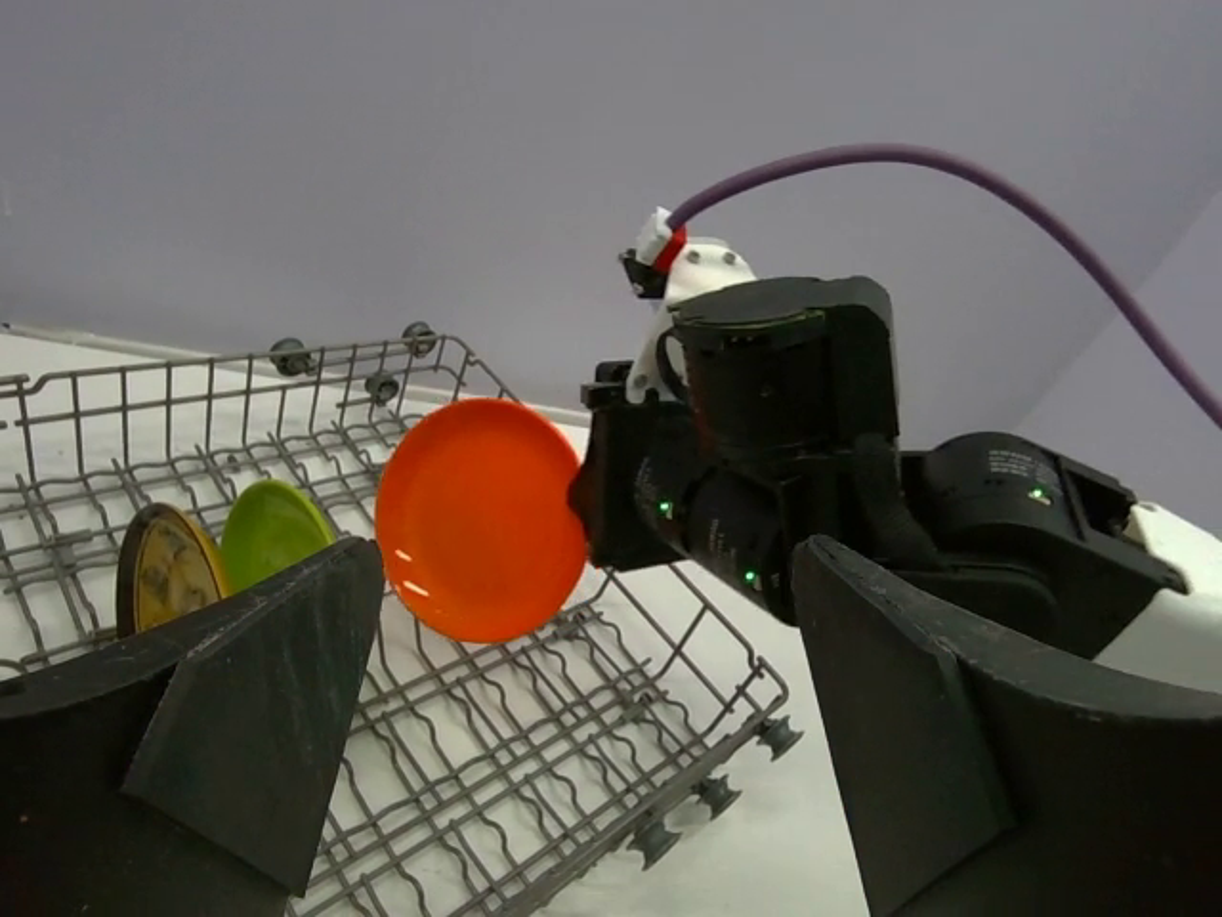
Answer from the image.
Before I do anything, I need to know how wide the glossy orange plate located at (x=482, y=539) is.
125 millimetres
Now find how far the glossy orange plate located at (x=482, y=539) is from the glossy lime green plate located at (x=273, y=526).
124 millimetres
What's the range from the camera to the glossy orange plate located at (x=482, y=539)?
468 millimetres
